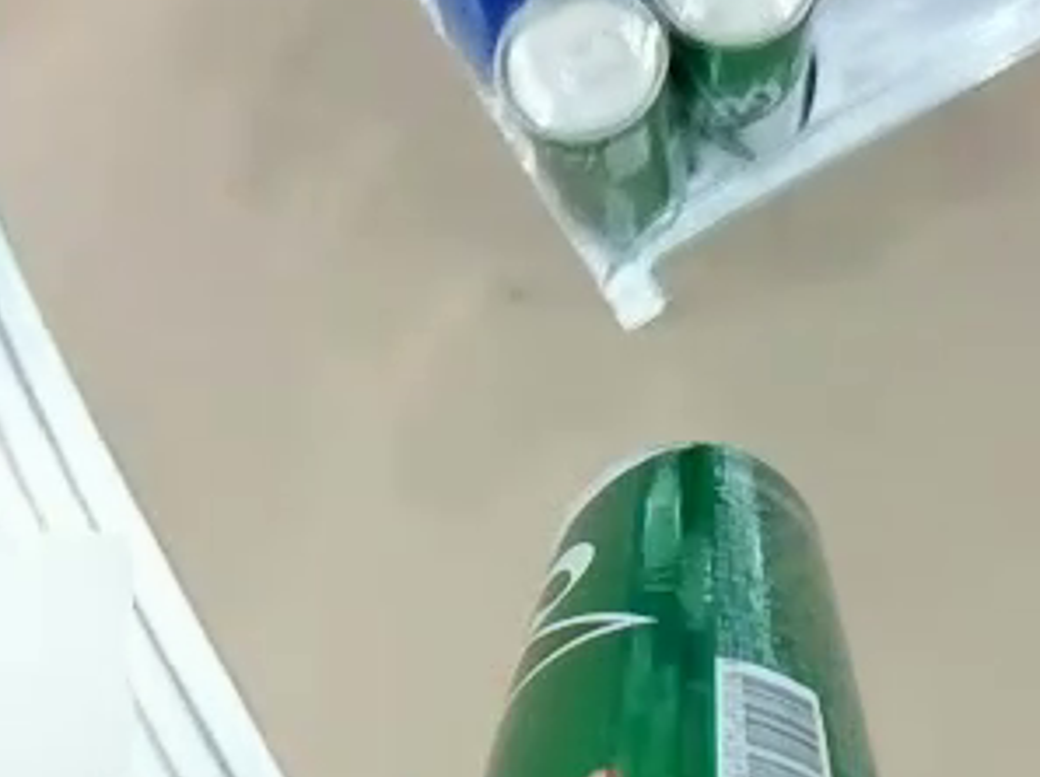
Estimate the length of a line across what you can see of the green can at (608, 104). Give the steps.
True span ≈ 4.6 cm
Edges: (535, 147), (668, 70)
Apparent span = √((668 - 535)² + (147 - 70)²) = 154 px
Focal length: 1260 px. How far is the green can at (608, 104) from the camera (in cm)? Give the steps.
Distance = focal length × true span / apparent span = 1260 × 4.6 / 154 = 37.6 cm
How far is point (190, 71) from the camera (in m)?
0.521
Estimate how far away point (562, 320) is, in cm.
50.0
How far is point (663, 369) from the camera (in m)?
0.496
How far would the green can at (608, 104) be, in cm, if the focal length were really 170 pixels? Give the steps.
Distance = focal length × true span / apparent span = 170 × 4.6 / 154 = 5.1 cm
